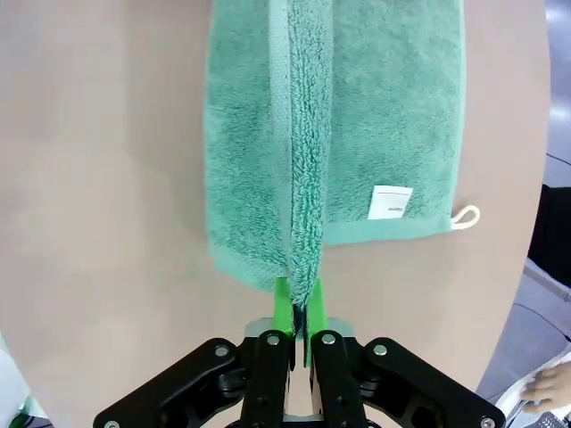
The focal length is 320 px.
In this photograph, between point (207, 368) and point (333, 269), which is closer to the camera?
point (207, 368)

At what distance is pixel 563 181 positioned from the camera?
149.3 cm

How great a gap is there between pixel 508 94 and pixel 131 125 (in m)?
0.330

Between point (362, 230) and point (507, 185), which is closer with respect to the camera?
point (362, 230)

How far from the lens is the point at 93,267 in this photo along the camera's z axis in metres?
0.219

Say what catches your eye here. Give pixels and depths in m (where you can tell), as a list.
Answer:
- towel (330, 124)
- white label (392, 202): 0.253 m

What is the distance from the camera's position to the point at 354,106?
222mm

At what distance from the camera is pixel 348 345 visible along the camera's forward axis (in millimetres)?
110

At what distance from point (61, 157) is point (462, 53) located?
1.087ft

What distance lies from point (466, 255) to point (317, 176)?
237 mm

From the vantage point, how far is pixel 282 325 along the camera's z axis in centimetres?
12.0

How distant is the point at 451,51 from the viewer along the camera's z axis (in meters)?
0.221

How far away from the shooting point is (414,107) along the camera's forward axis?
23.1cm

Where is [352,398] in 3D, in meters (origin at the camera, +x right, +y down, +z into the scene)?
(0.019, 0.050, 0.082)

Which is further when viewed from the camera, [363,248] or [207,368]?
[363,248]

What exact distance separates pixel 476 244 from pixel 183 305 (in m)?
0.285

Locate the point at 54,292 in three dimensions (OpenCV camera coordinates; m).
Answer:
(-0.195, 0.059, 0.218)

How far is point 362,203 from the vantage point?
9.74 inches
